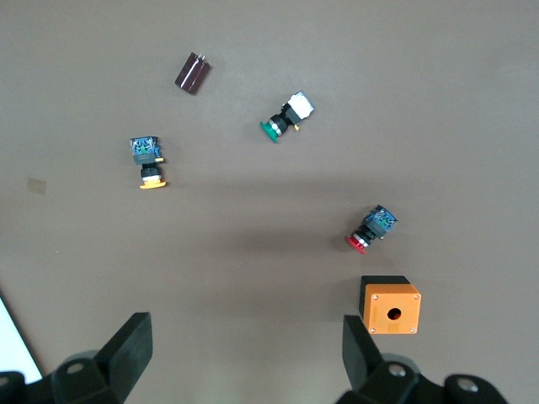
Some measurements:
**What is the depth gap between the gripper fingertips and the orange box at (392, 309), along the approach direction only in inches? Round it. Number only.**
13

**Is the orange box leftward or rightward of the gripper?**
right

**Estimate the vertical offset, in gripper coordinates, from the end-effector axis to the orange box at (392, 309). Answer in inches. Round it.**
6 down

